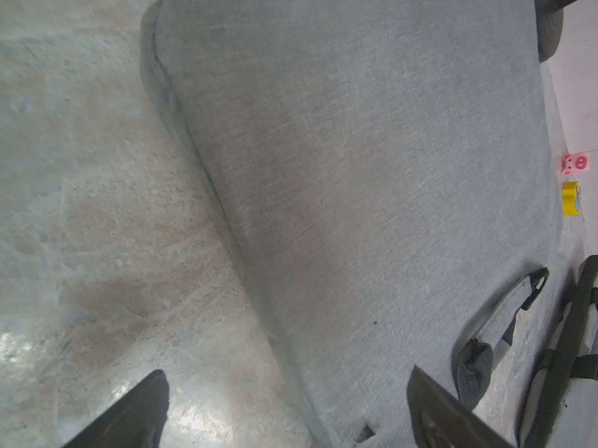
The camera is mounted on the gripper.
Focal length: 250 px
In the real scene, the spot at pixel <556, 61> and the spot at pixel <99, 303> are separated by 63 centimeters, point to point.
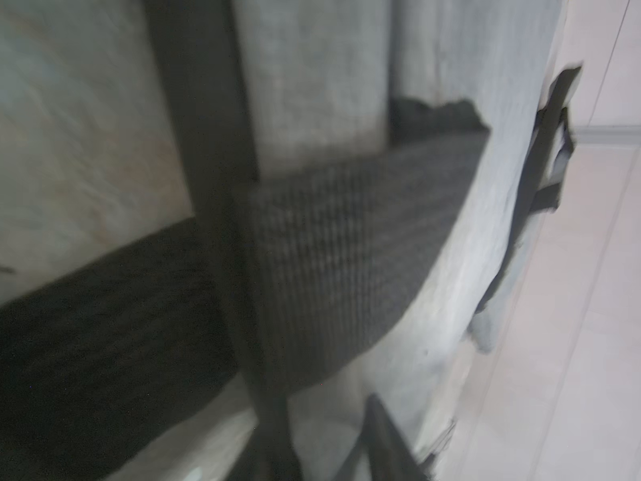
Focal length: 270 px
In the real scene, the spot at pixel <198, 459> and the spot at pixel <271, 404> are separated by 3 centimeters, point to point.
